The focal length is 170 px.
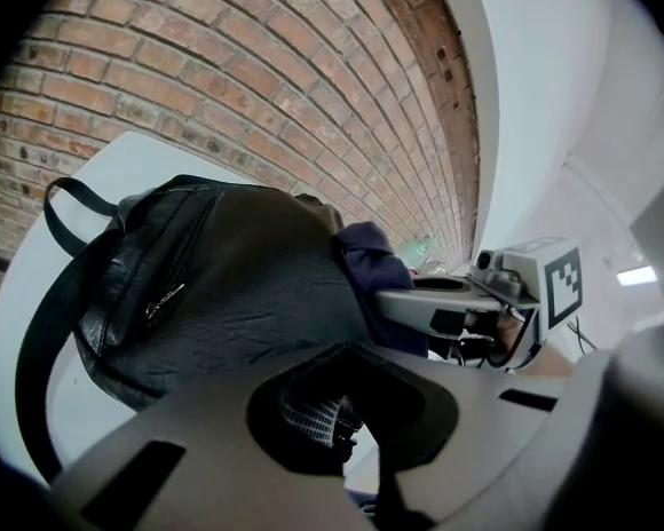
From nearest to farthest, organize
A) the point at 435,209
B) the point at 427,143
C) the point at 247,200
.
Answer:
1. the point at 247,200
2. the point at 427,143
3. the point at 435,209

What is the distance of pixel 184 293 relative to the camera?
0.10 metres

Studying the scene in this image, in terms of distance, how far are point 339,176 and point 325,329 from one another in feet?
1.66

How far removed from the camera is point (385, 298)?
13.6 centimetres

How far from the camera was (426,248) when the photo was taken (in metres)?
1.02

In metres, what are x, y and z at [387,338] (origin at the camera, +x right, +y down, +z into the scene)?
(0.047, 0.063, 0.138)

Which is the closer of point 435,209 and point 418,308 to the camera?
point 418,308

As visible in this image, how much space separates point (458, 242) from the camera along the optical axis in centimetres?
147.7

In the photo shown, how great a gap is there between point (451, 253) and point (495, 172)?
4.446ft

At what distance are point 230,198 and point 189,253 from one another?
90 millimetres

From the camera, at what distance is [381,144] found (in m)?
0.45

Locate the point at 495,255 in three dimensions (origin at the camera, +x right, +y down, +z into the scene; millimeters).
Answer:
(156, -8, 127)

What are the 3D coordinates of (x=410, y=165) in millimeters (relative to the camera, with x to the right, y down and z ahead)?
(289, -375, 552)

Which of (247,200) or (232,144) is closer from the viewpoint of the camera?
(247,200)

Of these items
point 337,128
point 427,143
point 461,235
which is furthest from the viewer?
point 461,235

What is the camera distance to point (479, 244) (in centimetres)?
144.6

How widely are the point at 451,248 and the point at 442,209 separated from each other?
904 mm

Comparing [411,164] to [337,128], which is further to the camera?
[411,164]

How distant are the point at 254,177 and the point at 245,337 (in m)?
0.45

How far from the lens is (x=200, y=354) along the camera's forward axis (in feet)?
0.25

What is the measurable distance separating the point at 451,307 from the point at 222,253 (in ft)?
0.61

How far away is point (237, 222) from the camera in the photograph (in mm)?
163

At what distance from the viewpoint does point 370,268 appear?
0.15 metres
